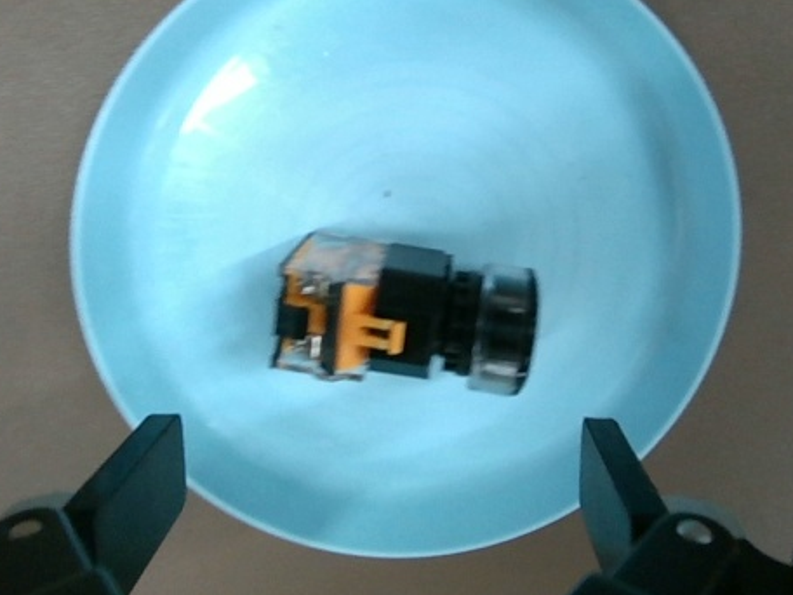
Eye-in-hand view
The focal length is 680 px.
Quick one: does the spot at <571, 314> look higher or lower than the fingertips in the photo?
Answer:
higher
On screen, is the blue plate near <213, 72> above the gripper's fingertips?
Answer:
yes
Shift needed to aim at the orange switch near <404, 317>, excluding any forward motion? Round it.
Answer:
1 cm right; 3 cm up
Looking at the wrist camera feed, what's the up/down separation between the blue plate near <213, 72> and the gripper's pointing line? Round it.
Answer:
9 cm up
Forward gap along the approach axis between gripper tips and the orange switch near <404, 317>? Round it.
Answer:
approx. 1 cm
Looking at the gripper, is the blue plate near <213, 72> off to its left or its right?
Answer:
left
